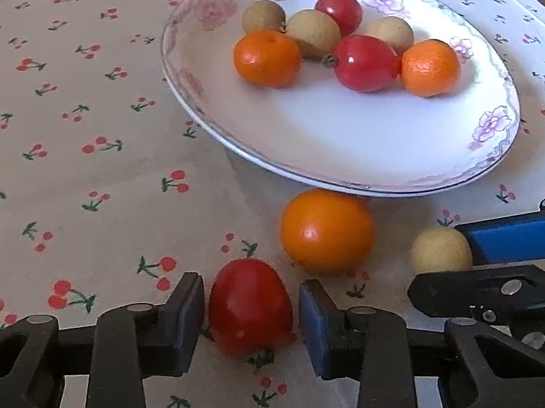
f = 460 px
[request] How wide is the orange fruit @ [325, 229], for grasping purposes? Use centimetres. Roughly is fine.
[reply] 3 cm or so.
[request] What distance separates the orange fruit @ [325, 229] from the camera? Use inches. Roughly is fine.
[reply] Roughly 6 in.
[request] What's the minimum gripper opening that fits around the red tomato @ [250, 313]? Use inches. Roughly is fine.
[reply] It measures about 1 in.
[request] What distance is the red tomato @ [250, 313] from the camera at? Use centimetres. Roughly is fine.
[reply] Depth: 14 cm.
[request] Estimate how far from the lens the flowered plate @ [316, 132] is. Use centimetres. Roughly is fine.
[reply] The flowered plate @ [316, 132] sits about 22 cm away.
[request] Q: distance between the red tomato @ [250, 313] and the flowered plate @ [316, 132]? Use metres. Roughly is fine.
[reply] Around 0.10 m, point to point.
